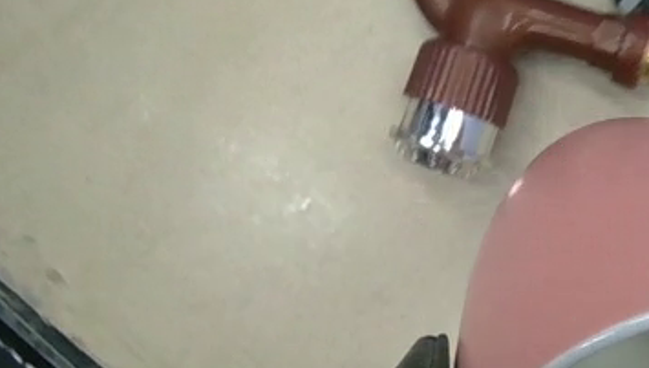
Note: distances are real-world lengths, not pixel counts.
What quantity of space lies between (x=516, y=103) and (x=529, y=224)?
15.4cm

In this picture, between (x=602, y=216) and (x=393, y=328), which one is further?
(x=393, y=328)

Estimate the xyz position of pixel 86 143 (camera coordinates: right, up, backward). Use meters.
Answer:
(-0.097, 0.017, -0.359)

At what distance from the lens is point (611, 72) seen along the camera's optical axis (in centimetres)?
25.8

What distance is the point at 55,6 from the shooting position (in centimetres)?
35.7

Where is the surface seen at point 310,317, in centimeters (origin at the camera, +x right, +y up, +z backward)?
(-0.4, -5.4, -33.0)

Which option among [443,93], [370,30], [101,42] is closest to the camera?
[443,93]

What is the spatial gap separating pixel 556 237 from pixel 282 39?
0.211 metres

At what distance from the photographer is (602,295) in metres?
0.100

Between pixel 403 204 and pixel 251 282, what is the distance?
7.3 centimetres

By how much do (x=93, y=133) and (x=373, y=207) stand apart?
4.93 inches

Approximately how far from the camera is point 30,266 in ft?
1.231

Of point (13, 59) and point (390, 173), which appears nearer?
point (390, 173)

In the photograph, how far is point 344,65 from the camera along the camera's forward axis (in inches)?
12.34

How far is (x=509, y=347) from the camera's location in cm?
10.6

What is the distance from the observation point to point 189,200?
34.4 cm

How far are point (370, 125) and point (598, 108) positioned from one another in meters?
0.088

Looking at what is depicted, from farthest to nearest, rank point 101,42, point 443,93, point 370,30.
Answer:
point 101,42 → point 370,30 → point 443,93

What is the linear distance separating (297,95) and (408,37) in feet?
0.167

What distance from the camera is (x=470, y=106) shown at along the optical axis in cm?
26.1

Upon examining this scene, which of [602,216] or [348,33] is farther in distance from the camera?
[348,33]

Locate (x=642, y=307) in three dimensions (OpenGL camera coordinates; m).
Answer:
(0.038, -0.015, -0.092)

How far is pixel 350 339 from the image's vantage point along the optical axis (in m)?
0.325
